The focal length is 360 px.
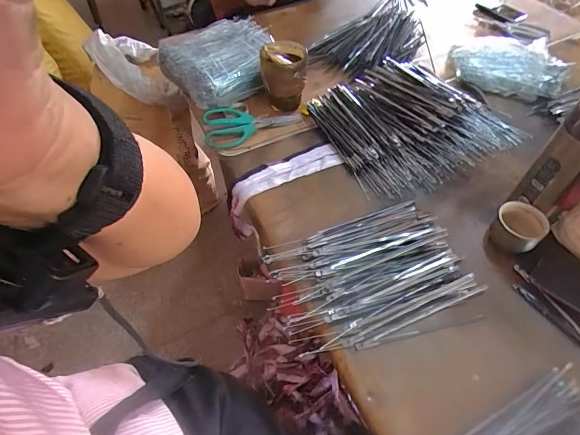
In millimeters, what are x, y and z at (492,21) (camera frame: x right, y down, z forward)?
(522, -503, 928)

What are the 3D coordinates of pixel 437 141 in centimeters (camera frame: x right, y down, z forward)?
(24.4, -12.5, 59.5)

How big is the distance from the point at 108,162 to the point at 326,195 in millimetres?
474

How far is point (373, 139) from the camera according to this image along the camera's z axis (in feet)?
1.999

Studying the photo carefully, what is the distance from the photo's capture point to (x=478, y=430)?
37.4cm

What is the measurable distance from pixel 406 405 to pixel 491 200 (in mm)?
345

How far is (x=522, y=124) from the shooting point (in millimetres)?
691

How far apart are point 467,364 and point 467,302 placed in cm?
7.9

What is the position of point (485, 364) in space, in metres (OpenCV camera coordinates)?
(0.228, 0.172, 0.420)

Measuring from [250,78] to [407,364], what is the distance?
0.559 m

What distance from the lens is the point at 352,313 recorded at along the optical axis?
1.494ft

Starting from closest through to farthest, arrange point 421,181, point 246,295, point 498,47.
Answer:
point 421,181 < point 498,47 < point 246,295

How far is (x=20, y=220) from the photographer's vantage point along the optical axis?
0.114m

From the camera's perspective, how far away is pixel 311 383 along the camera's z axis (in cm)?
87.4

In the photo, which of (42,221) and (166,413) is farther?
(166,413)

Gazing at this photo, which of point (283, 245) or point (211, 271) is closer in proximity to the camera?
point (283, 245)

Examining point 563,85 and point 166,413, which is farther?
point 563,85

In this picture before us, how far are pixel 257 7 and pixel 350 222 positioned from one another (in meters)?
0.684

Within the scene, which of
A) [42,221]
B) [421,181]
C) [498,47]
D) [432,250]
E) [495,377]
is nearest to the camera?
[42,221]

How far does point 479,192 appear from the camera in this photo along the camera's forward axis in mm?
579

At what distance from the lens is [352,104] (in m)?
0.673

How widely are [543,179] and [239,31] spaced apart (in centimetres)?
60.0

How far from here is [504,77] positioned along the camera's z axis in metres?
0.720
